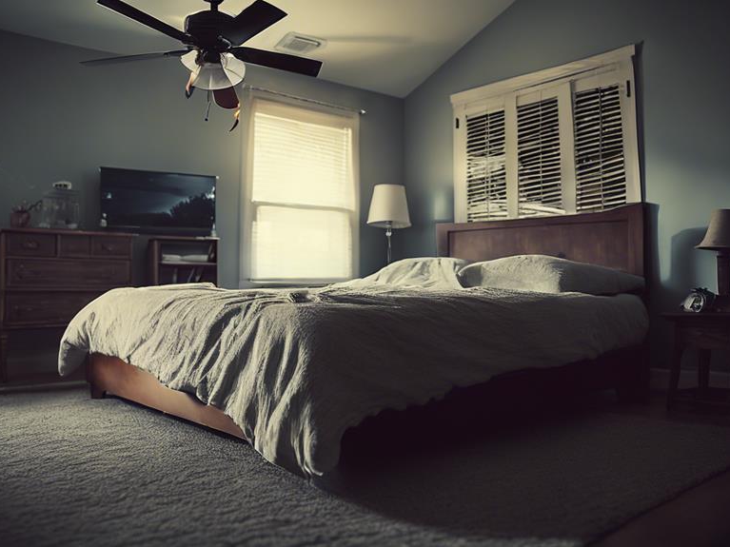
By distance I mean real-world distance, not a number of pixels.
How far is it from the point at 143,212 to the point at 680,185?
3.70 m

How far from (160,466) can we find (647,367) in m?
2.75

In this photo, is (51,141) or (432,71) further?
(432,71)

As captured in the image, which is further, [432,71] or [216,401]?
[432,71]

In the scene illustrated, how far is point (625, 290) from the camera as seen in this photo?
3888 millimetres

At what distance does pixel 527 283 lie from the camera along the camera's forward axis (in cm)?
373

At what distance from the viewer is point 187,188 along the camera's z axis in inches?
187

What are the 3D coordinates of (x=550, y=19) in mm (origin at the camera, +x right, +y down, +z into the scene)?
(1409, -1935, 4769)

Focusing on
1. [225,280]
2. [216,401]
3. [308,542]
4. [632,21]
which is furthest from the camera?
[225,280]

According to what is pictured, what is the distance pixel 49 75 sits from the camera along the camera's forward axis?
441 centimetres

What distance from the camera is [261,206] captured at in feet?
17.3

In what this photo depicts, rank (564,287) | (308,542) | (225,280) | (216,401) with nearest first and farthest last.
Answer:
(308,542), (216,401), (564,287), (225,280)

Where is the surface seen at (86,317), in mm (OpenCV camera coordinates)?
(-1489, 234, 3230)

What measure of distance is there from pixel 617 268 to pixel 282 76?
10.5 feet

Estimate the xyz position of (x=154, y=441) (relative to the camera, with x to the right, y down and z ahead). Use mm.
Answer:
(-838, 671, 2423)

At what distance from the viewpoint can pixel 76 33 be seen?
14.3 ft

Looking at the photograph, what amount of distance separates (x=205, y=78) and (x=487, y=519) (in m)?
2.45

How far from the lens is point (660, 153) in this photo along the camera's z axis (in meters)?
4.09

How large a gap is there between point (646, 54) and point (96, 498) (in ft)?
13.6

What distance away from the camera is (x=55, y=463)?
2.11 meters

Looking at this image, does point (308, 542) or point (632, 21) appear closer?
point (308, 542)

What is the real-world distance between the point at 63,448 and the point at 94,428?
1.14ft

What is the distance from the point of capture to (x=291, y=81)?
5.46 meters
